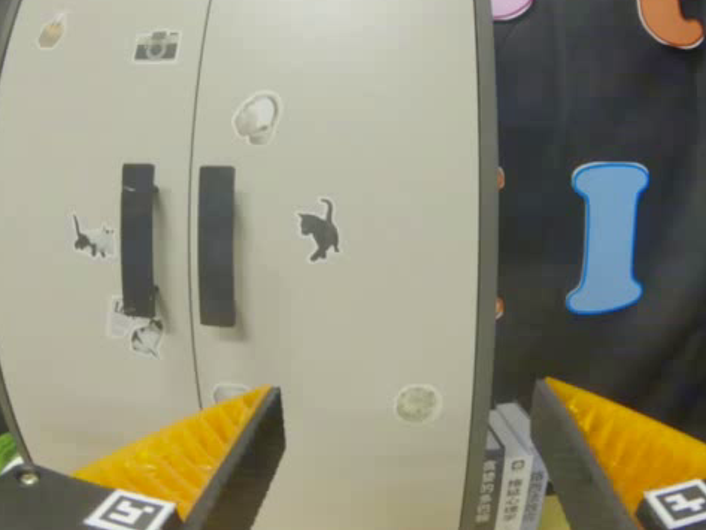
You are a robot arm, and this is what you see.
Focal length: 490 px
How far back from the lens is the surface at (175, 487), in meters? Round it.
It's about 0.10 meters away.
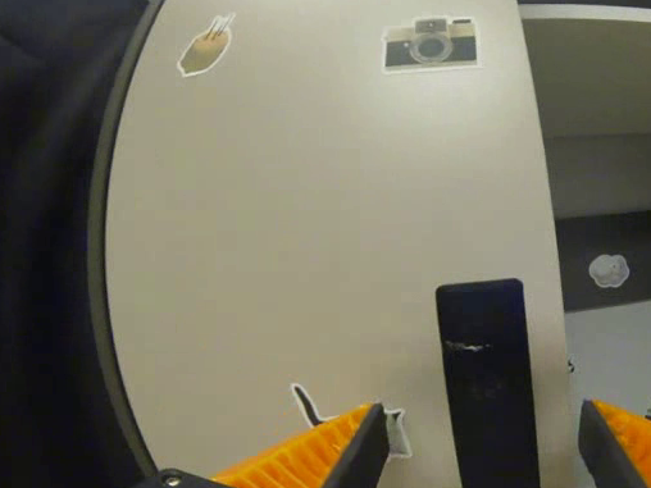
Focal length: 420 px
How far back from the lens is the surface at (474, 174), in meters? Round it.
It's about 0.17 meters away.
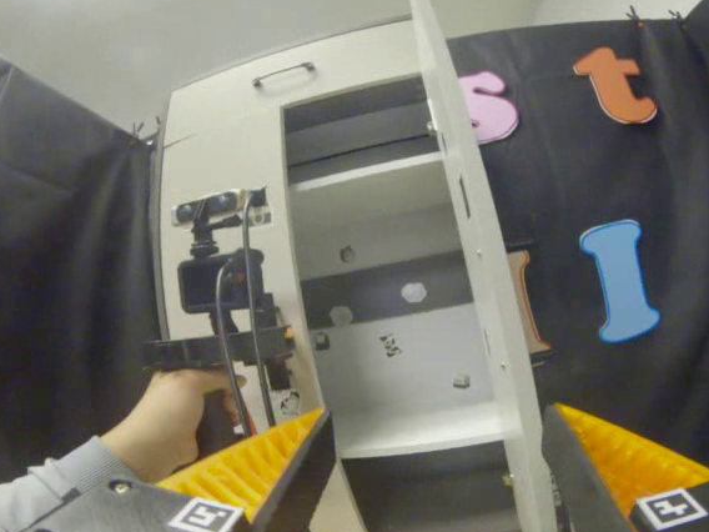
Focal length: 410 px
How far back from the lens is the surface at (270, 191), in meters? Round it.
It's about 0.60 meters away.
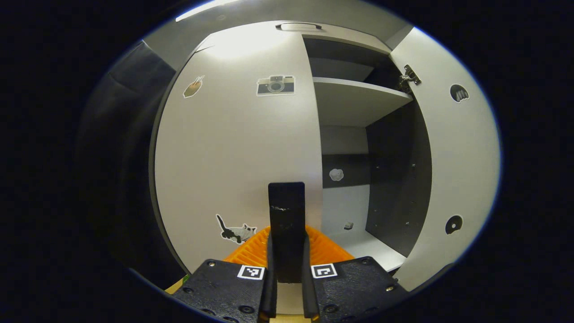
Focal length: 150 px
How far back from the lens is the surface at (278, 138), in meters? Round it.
It's about 0.17 meters away.
